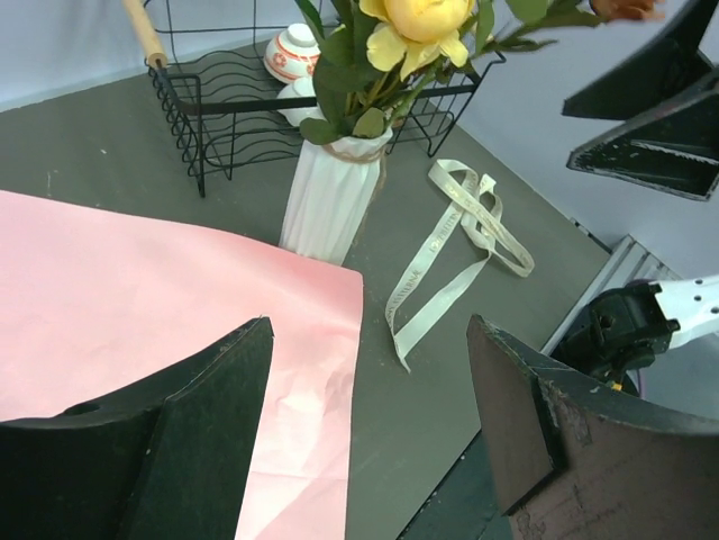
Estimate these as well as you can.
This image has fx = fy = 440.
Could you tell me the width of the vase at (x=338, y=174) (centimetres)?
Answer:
8.0
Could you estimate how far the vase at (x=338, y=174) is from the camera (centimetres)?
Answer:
39.2
